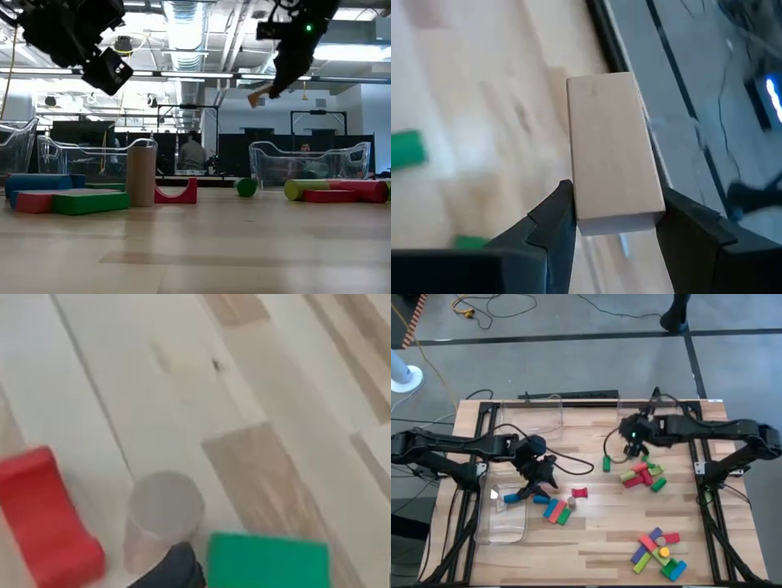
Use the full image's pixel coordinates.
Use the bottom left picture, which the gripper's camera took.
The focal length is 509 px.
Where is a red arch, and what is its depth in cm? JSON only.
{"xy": [42, 518], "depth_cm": 23.3}
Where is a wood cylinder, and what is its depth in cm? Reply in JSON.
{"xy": [163, 517], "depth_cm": 19.7}
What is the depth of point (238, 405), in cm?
30.7
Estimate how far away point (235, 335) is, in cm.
33.3
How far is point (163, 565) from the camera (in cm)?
9.6
